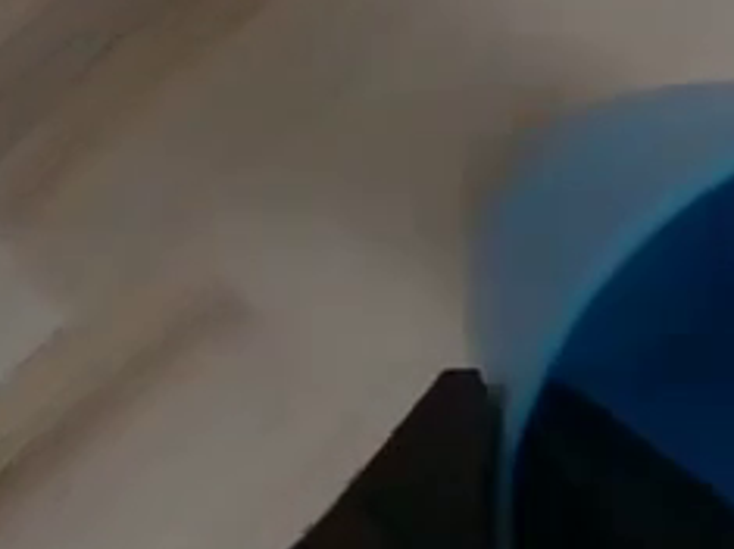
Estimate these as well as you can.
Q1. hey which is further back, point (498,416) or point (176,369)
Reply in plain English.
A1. Point (176,369) is further away.

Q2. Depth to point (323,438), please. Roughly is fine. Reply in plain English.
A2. I'd say 21 centimetres.

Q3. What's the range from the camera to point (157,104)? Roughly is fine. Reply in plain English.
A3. Roughly 19 centimetres.

